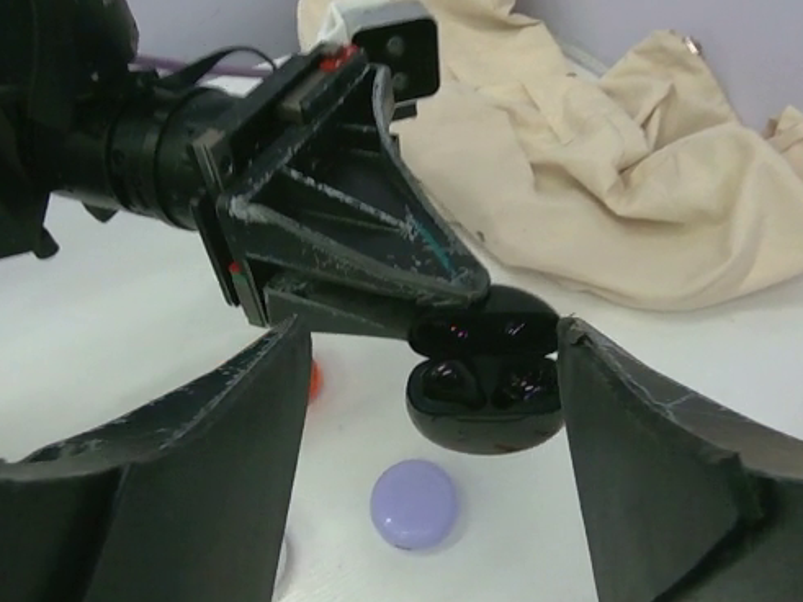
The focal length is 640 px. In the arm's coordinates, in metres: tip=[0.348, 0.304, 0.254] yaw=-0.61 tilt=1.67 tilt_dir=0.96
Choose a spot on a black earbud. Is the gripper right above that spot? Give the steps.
Black earbud: at (483, 393)
Spot straight below the gripper: (431, 434)
Error right in the image ≈ 0.015 m
Error up in the image ≈ 0.008 m
Image right, in the arm's axes = (cos(yaw), sin(yaw)) = (cos(-0.61), sin(-0.61)) = (0.820, -0.573)
Image up, in the arm's axes = (-sin(yaw), cos(yaw)) = (0.573, 0.820)
Move = error right · image right + error up · image up = 0.015 · (0.820, -0.573) + 0.008 · (0.573, 0.820) = (0.017, -0.002) m
Goal = tip + move = (0.348, 0.304) + (0.017, -0.002) = (0.365, 0.302) m
Length of the move = √(0.017² + (-0.002)²) = 0.017 m
Lined up (within 0.02 m)? 0.017 < 0.02, so yes
